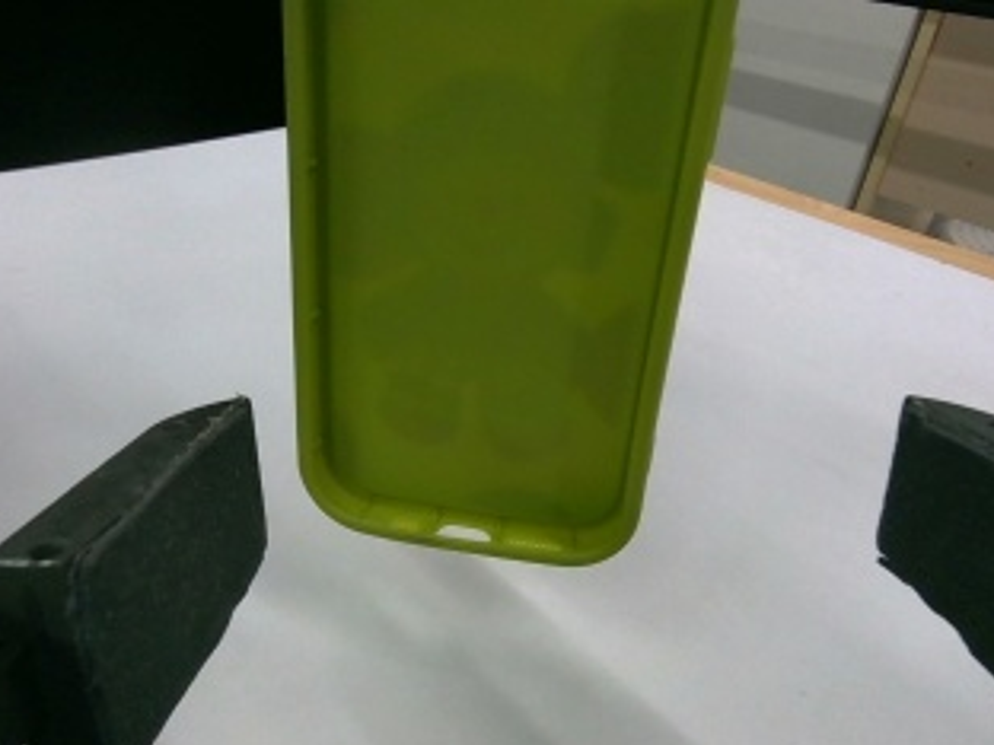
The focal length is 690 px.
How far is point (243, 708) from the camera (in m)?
0.157
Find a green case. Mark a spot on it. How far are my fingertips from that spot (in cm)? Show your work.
Where the fingertips would meet: at (565, 421), depth: about 11.2 cm
Green case: at (501, 119), depth: about 12.4 cm
Ahead = object depth - fingertip depth = 12.4 - 11.2 = 1.2 cm
Right of the fingertips: about -1.0 cm
Down from the fingertips: about -5.3 cm
Distance = sqrt(ahead^2 + right^2 + down^2) = sqrt(1.2^2 + (-1.0)^2 + (-5.3)^2) = 5.5 cm
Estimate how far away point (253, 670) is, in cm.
16.5
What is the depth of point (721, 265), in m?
0.366
